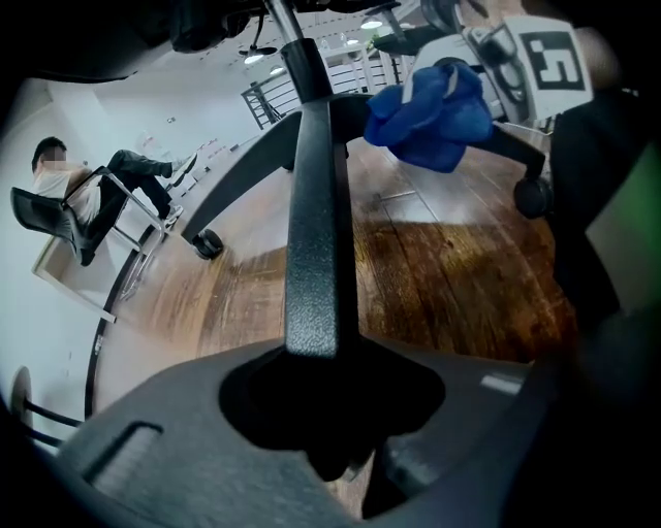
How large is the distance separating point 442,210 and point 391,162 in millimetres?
190

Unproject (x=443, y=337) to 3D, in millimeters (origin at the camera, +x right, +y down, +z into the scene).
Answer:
(110, 74, 117)

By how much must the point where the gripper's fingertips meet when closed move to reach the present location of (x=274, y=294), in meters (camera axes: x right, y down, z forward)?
(-0.081, -0.004, 0.096)

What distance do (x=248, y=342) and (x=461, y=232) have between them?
0.31 m

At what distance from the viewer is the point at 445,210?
0.629 feet

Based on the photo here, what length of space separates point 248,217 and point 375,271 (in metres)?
0.34

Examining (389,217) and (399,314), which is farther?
(389,217)

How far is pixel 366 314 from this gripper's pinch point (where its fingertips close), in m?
0.06

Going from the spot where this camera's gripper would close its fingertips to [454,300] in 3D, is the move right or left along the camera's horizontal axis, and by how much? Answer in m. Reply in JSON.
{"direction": "right", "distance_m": 0.123}

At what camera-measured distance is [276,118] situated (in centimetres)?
229.9

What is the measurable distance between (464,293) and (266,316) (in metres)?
0.23

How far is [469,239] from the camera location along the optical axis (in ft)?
0.52

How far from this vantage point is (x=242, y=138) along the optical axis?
2.56m

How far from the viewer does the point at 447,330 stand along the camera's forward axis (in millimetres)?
118

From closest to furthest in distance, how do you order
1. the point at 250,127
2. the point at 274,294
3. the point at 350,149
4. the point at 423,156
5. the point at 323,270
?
the point at 323,270 < the point at 423,156 < the point at 274,294 < the point at 350,149 < the point at 250,127

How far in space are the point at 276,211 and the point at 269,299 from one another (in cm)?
20.6

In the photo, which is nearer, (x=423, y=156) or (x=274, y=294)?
(x=423, y=156)

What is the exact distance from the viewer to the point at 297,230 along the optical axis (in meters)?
0.10

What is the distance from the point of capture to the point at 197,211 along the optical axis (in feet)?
0.81

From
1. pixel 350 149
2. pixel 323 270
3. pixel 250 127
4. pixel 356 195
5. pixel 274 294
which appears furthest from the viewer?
pixel 250 127

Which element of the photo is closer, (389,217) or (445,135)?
(445,135)

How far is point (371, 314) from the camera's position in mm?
154

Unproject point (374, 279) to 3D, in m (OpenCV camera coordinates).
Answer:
(0.055, 0.024, 0.174)

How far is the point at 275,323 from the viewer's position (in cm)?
18.1

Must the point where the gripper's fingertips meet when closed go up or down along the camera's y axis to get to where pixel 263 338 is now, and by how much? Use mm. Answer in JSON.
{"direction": "down", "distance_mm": 46}

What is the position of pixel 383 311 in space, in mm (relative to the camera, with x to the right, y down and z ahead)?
(59, 55, 150)

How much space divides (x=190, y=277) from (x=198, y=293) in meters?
0.09
